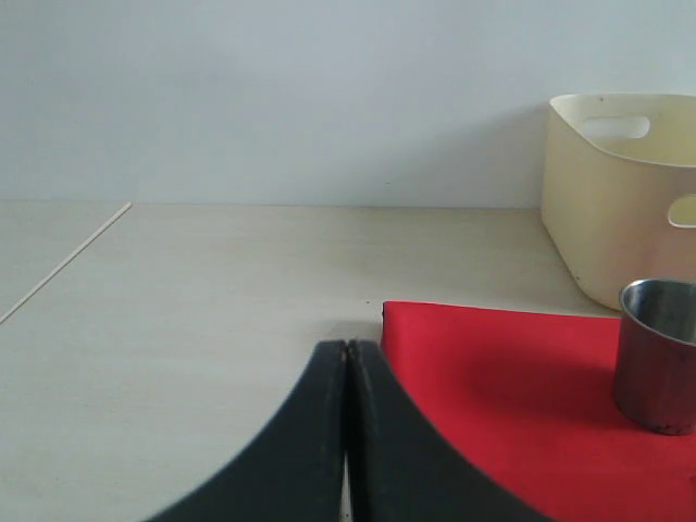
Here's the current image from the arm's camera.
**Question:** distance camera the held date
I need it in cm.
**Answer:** There isn't a held date in this view.

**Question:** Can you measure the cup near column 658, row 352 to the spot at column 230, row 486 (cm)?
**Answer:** Around 33.8 cm, point to point.

